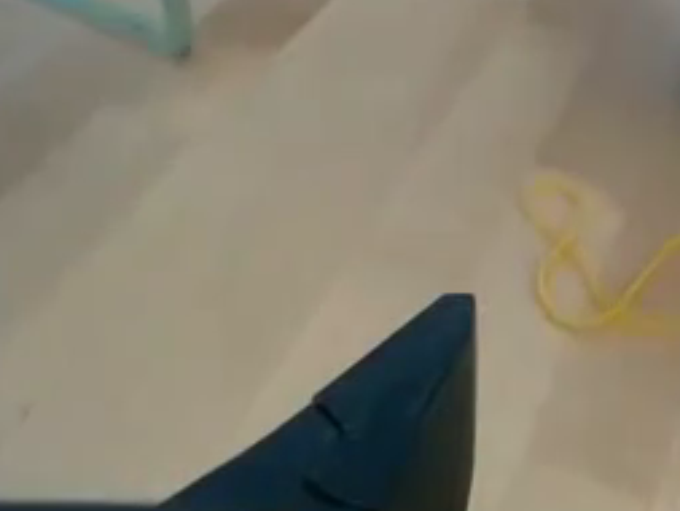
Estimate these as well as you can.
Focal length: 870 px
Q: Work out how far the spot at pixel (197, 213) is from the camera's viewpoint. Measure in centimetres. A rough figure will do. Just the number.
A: 38
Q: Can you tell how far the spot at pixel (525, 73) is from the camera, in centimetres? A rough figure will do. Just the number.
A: 43
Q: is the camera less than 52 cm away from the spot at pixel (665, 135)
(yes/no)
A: yes
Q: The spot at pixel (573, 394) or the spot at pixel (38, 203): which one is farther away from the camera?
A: spot at pixel (38, 203)
